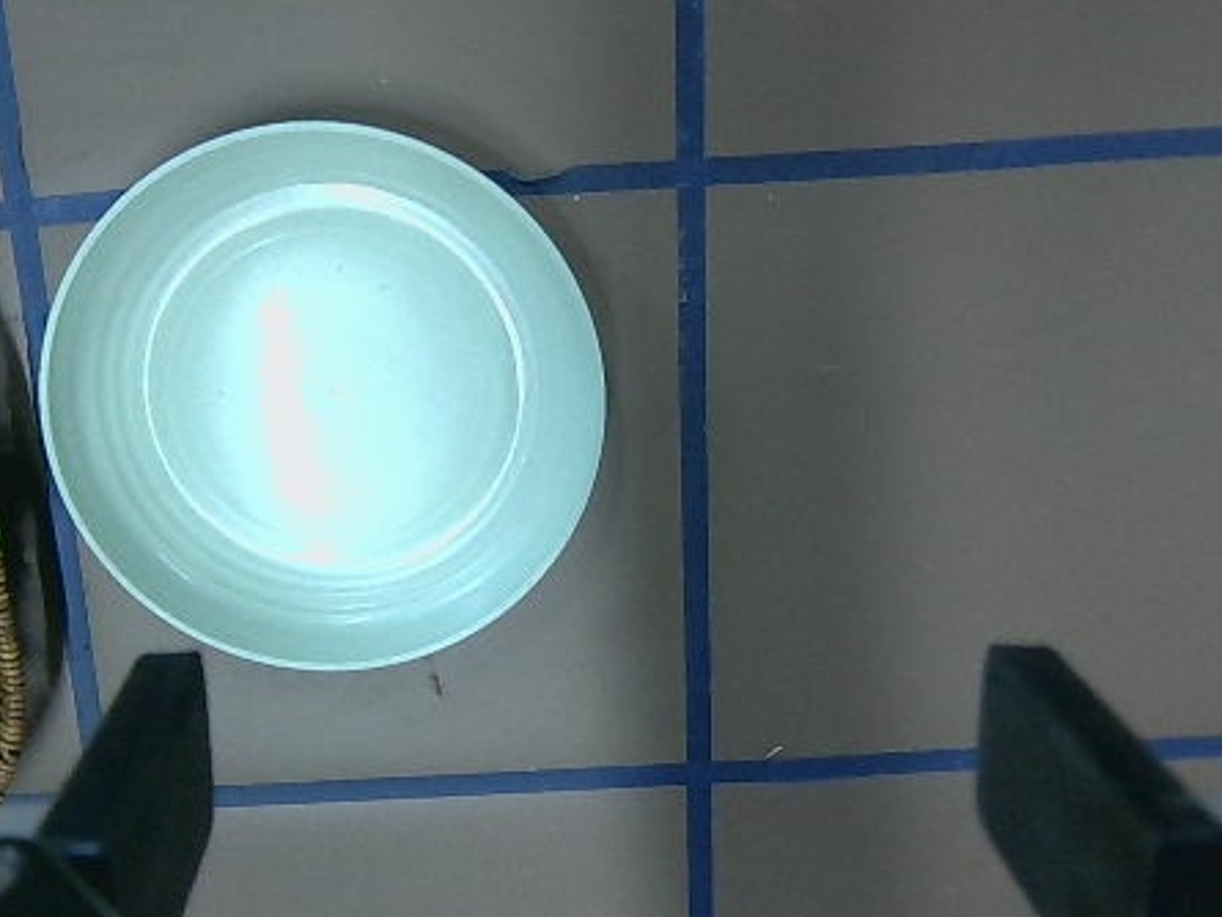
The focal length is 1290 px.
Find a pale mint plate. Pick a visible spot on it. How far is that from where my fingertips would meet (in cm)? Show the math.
Where the fingertips would meet: pixel (591, 672), depth ≈ 15.9 cm
Pale mint plate: pixel (322, 380), depth ≈ 47.2 cm
Forward = object depth − fingertip depth = 47.2 − 15.9 = 31.3 cm
Right of the fingertips ≈ -7.6 cm
Down from the fingertips ≈ -3.1 cm
Total distance = √(forward² + right² + down²) = √(31.3² + (-7.6)² + (-3.1)²) = 32.4 cm
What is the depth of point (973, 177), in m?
0.46
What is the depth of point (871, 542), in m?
0.49
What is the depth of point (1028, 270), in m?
0.47
